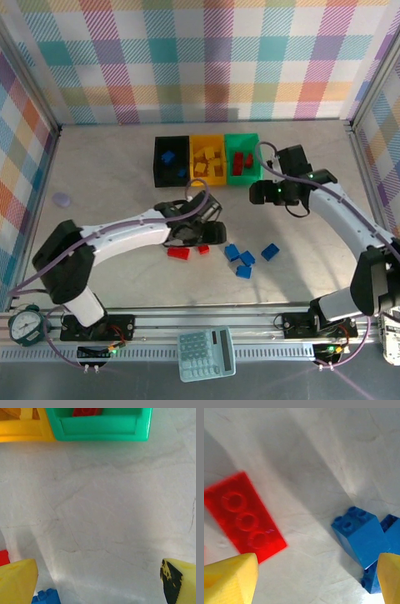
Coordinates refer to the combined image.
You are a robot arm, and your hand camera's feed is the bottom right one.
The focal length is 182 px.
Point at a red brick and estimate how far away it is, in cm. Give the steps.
Position in the image: (240, 517)
Opposite edges: (220, 481), (266, 559)
Span in pixels = √((266 − 220)² + (559 − 481)²) = 91 px
Actual span ≈ 6.3 cm
Depth = focal length × actual span ÷ span in pixels = 182 × 6.3 ÷ 91 = 12.6 cm
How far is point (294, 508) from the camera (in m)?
0.157
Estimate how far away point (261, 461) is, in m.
0.140
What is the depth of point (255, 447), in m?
0.137
